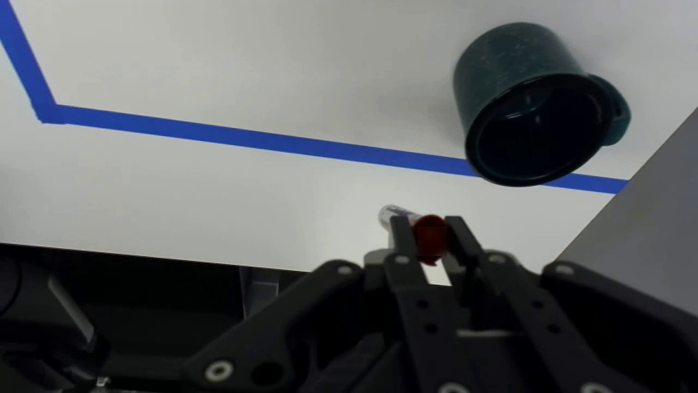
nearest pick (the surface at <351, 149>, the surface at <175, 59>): surface at <175, 59>
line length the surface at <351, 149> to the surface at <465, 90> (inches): 5.7
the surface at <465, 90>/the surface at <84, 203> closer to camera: surface at <465, 90>
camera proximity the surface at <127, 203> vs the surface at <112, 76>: surface at <112, 76>
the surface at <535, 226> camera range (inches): 20.3
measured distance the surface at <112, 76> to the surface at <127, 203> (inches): 7.4
